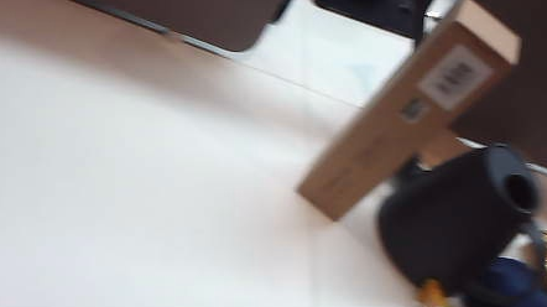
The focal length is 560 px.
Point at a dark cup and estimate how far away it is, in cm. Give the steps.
Position in the image: (452, 216)
Edge pixels: (396, 267), (521, 160)
Size in the image = √((521 - 396)² + (267 - 160)²) = 165 px
Physical size ≈ 19.2 cm
Depth = focal length × physical size / size in the image = 560 × 19.2 / 165 = 65.2 cm
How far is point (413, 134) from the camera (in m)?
0.572
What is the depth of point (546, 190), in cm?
94.5
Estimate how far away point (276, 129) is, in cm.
73.8
